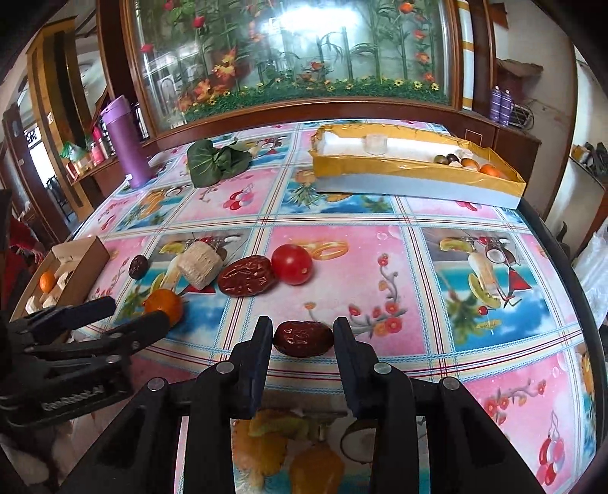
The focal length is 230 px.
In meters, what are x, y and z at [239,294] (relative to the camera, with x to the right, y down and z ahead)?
(-0.045, 0.024, 0.169)

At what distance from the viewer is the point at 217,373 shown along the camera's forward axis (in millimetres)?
71

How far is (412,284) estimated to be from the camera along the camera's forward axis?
0.165 meters

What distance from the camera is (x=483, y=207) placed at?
0.221 meters

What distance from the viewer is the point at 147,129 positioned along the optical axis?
3.616 ft

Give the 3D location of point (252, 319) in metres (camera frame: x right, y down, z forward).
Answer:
(-0.035, 0.041, 0.163)

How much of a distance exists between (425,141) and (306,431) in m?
0.444

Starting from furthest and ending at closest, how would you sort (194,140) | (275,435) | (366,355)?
(194,140)
(275,435)
(366,355)

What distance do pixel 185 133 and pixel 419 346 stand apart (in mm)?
1470

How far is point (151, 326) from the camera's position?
119 millimetres

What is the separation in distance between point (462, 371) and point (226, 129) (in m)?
1.364

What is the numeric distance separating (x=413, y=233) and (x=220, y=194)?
9.73 inches

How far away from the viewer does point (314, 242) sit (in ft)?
0.683

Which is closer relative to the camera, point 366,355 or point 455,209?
point 366,355

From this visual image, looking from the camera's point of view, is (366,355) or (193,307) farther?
(193,307)

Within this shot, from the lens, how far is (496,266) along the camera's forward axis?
161 mm

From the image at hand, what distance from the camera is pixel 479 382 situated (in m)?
0.102

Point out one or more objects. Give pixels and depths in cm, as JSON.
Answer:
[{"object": "cherry tomato", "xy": [293, 264], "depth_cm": 16.4}, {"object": "small red date", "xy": [304, 338], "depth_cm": 12.2}, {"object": "larger red date", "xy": [246, 281], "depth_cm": 16.5}, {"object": "orange", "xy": [163, 304], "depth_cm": 15.3}, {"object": "yellow-lined box", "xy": [380, 168], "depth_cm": 22.0}, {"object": "dark date", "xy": [138, 266], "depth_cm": 20.4}]
